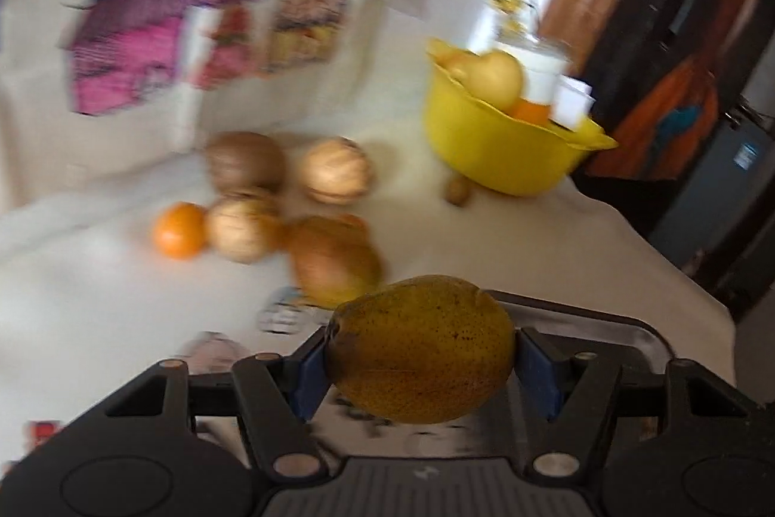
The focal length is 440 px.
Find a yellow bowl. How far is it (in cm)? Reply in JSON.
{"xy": [510, 156], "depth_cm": 39.6}
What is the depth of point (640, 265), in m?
0.469
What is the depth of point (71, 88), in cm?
16.5
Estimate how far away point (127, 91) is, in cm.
19.9
